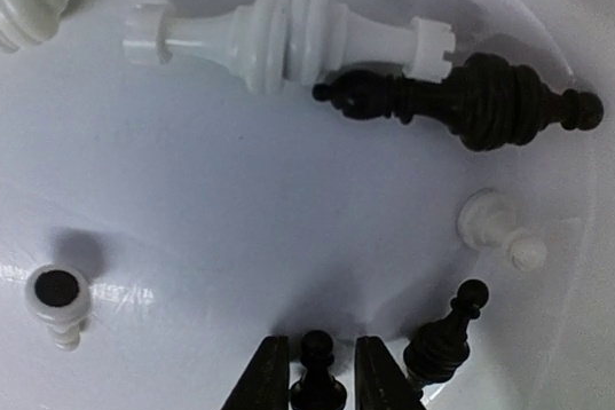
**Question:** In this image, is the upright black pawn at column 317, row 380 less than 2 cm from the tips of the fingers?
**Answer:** yes

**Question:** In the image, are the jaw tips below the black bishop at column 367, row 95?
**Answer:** yes

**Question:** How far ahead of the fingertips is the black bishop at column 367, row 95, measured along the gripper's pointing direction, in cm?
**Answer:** ~0.6 cm

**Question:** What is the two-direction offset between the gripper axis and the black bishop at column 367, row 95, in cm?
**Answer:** right 0.7 cm, up 6.8 cm

